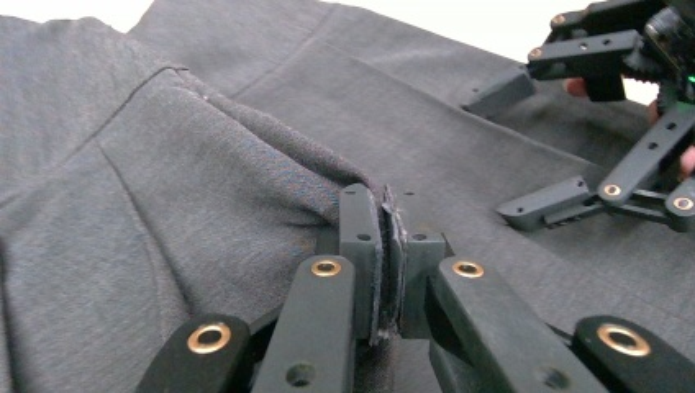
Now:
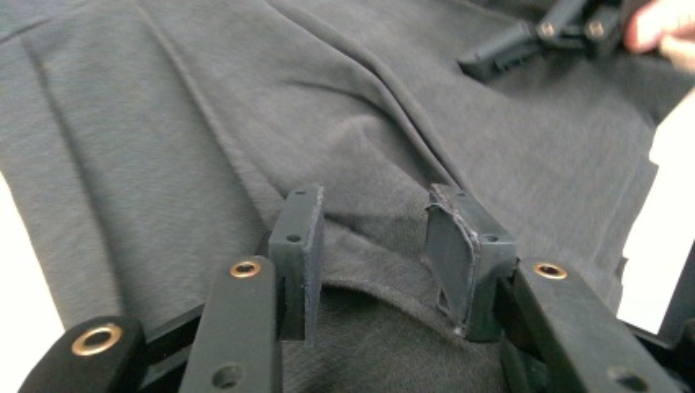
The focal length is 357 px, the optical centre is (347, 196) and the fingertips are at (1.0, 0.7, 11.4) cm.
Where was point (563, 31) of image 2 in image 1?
[634, 193]
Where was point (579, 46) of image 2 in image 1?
[658, 215]
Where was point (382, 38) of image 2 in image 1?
[406, 174]
